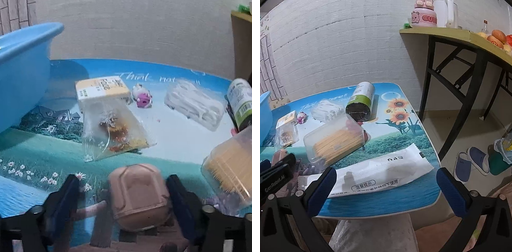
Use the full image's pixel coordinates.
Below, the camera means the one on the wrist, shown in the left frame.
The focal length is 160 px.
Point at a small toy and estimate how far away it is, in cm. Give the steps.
Position in the image: (143, 94)
Edge pixels: (135, 84), (148, 108)
Span in pixels = sqrt((148 - 135)^2 + (108 - 84)^2) = 27 px
True span ≈ 3.4 cm
Depth = focal length * true span / span in pixels = 160 * 3.4 / 27 = 20.1 cm
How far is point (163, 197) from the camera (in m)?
0.096
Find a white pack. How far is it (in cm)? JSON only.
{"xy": [196, 105], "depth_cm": 18.3}
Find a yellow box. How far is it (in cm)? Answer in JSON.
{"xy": [101, 87], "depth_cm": 18.6}
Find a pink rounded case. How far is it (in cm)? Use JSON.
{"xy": [136, 198], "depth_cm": 9.3}
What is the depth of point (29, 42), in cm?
10.2
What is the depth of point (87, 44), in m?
0.669
